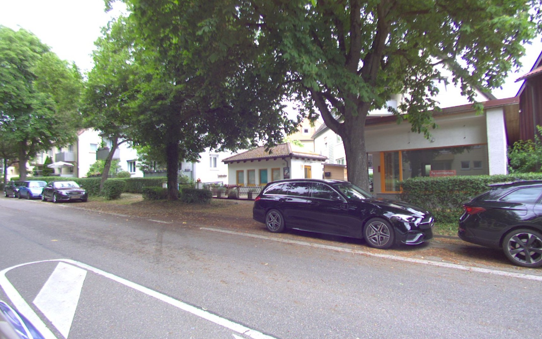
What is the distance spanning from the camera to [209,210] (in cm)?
1469

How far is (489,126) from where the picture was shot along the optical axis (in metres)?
11.8

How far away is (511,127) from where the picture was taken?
13.5 m

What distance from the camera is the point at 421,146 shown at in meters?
13.7

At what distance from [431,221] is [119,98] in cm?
1306

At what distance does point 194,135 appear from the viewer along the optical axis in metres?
19.8

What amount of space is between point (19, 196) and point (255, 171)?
739 inches

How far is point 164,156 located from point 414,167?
14097 mm

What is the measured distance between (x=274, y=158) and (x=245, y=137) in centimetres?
473

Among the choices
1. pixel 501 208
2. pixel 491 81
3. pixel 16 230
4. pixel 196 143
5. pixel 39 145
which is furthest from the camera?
pixel 39 145

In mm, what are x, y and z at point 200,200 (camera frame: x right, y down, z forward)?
(-3483, 1480, 15551)

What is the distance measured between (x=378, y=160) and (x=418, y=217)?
34.4 ft

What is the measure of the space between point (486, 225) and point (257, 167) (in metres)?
18.0

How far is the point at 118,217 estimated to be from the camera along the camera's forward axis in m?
12.2

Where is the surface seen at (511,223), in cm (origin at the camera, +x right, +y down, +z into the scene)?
(409, 88, 532)

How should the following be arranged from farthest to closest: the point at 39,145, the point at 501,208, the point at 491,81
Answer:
the point at 39,145
the point at 491,81
the point at 501,208

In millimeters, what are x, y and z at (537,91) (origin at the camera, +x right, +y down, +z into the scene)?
(11585, -3284, 13558)

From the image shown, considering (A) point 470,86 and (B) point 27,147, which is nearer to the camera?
(A) point 470,86

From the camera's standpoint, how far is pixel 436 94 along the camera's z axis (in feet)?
30.7

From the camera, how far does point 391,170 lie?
15.8m

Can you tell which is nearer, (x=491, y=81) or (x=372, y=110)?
(x=491, y=81)

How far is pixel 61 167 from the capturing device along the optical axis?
4342cm

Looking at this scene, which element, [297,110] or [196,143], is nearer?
[297,110]
